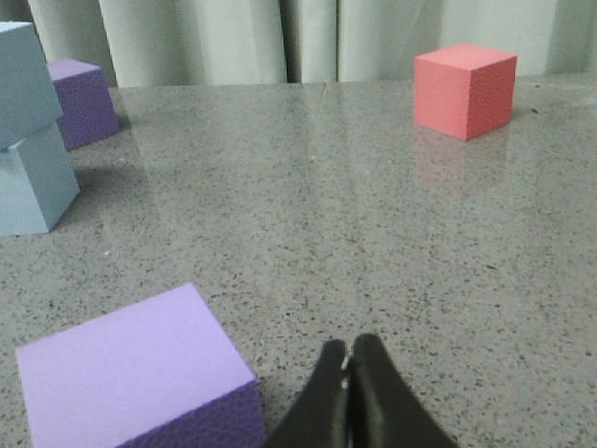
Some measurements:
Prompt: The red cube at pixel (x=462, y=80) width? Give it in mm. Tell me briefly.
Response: About 84 mm across.

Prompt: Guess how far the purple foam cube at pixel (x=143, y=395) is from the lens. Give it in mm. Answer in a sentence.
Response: The depth is 167 mm.

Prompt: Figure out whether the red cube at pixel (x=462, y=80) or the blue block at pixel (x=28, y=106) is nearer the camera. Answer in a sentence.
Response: The closer one is the blue block.

